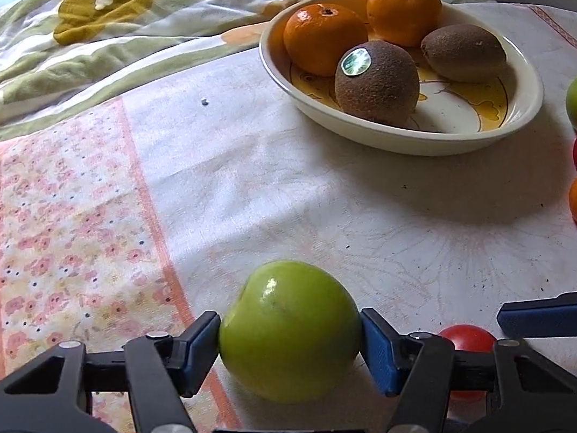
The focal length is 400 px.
Input: how wide would u say the green apple @ (291, 332) is
Output: approximately 1.7 inches
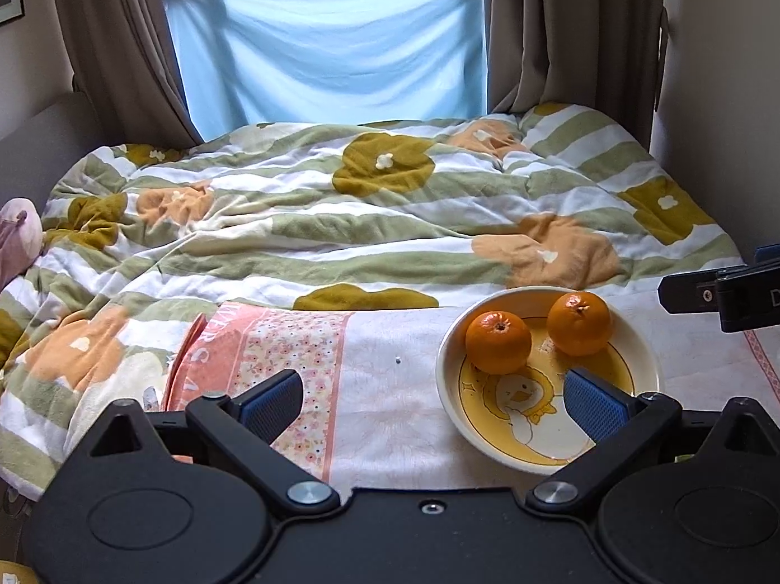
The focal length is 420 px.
Input: how wide would u say the orange fruit @ (496, 338) is
Output: approximately 2.3 inches
